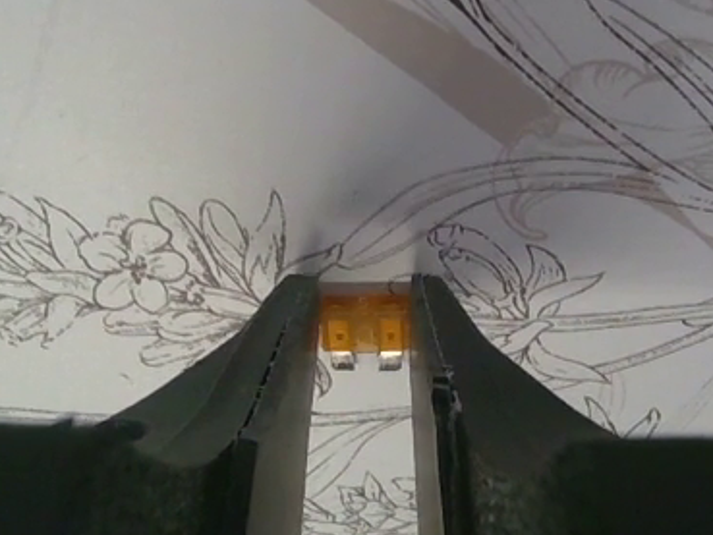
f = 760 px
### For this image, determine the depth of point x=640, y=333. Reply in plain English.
The camera sees point x=640, y=333 at a depth of 15.7 centimetres.

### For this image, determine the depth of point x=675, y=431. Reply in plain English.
The camera sees point x=675, y=431 at a depth of 17.2 centimetres.

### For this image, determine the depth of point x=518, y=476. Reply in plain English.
The camera sees point x=518, y=476 at a depth of 4.4 centimetres.

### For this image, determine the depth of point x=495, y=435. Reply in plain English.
The camera sees point x=495, y=435 at a depth of 7.4 centimetres.

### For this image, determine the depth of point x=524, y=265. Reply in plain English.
The camera sees point x=524, y=265 at a depth of 14.8 centimetres.

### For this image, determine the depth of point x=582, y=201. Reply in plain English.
The camera sees point x=582, y=201 at a depth of 14.0 centimetres.

